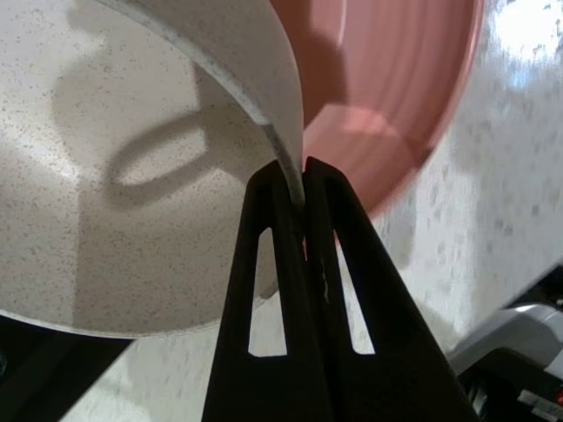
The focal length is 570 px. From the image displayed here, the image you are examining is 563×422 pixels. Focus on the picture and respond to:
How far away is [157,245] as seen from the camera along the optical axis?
0.18 metres

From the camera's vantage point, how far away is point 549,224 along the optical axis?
205 millimetres

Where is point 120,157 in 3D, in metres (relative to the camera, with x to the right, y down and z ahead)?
(-0.052, -0.017, 0.177)

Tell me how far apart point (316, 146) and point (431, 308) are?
7.8cm

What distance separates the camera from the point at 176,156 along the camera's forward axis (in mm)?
174

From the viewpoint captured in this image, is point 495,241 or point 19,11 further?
point 495,241

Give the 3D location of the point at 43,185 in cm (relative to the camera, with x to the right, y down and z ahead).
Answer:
(-7.6, -0.8, 17.5)

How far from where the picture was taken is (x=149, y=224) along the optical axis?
178mm

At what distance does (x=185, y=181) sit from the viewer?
17.5cm

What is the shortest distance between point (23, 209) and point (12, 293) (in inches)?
1.03

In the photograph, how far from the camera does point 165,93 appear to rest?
164 mm

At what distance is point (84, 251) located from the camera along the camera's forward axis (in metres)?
0.18

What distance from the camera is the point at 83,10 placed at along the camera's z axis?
0.476ft

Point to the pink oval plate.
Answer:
[390,18]

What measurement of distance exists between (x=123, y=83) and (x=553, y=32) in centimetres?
13.5

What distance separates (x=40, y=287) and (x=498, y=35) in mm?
165
